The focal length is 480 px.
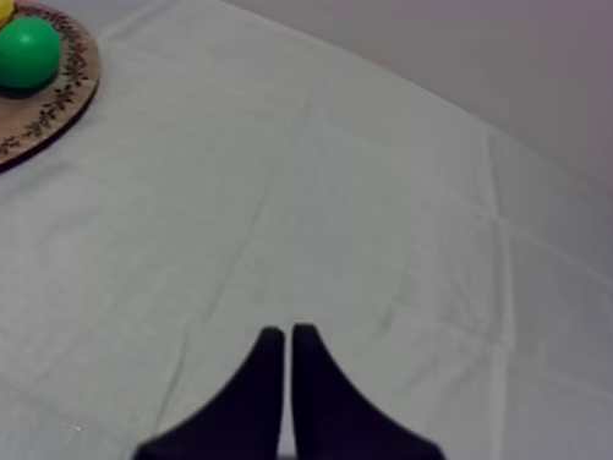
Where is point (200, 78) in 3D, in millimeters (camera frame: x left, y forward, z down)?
(112, 477, -160)

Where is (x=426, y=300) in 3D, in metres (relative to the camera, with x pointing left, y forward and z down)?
(-0.091, 0.350, 0.053)

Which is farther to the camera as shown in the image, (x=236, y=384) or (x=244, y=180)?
(x=244, y=180)

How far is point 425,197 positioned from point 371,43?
265 millimetres

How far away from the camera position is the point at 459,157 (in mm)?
512

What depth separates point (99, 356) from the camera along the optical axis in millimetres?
255

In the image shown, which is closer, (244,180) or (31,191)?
(31,191)

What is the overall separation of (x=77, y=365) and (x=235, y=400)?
21.8cm

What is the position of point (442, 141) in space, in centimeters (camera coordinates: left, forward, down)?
(-15.6, 52.5, -10.2)

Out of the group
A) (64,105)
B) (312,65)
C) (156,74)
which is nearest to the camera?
(64,105)

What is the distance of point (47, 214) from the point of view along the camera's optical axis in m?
0.316

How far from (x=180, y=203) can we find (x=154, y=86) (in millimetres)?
170

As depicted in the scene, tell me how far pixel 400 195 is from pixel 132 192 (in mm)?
235

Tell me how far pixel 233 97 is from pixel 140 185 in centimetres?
15.7

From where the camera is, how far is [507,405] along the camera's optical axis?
29.6 cm

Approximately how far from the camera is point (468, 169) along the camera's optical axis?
501mm

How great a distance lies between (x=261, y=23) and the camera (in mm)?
598

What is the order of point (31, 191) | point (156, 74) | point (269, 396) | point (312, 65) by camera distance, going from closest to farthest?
point (269, 396) → point (31, 191) → point (156, 74) → point (312, 65)

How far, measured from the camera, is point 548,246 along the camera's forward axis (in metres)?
0.450

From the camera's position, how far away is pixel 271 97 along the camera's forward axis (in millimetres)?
484

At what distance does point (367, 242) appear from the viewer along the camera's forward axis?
376 millimetres

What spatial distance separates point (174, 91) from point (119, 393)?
0.314 meters
